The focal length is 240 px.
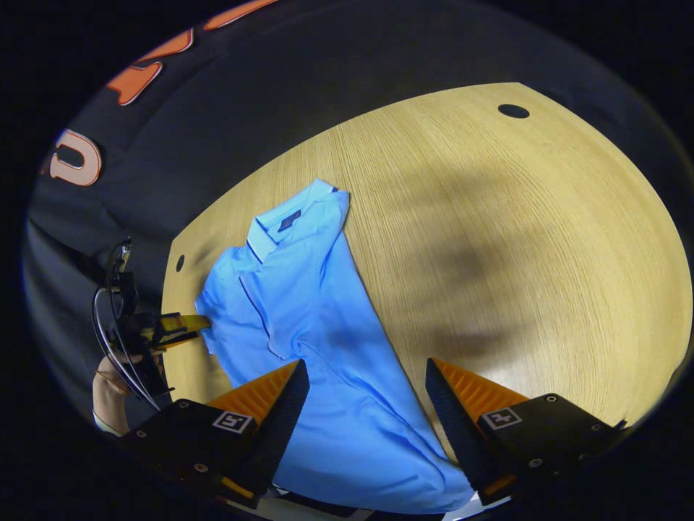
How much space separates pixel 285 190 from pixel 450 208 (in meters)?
0.28

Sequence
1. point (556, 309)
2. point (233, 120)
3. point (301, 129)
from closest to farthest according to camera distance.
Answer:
point (556, 309) < point (233, 120) < point (301, 129)

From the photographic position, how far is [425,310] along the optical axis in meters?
0.20

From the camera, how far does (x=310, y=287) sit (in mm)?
258

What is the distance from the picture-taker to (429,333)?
18.7 centimetres

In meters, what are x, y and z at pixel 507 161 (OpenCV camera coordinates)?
(0.188, -0.137, 0.204)

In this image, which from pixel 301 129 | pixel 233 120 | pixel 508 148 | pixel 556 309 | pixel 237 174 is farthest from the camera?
pixel 237 174

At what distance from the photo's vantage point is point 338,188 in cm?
31.5

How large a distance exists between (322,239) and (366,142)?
0.21m

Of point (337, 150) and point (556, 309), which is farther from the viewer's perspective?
point (337, 150)

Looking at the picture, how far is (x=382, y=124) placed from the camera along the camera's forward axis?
333mm

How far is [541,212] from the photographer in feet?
0.55

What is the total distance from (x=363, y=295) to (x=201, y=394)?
0.42 meters

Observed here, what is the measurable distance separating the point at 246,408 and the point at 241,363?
0.819ft

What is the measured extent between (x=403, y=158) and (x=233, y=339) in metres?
0.39

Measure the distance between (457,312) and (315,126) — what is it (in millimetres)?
445

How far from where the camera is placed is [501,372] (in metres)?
0.14

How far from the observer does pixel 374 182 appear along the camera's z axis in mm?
286

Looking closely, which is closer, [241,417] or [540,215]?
[241,417]

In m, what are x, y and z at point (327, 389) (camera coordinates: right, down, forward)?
(-0.023, 0.152, 0.206)

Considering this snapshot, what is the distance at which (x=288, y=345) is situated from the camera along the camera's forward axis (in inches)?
9.62

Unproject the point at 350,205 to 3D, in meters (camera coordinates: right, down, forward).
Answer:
(0.004, -0.081, 0.289)
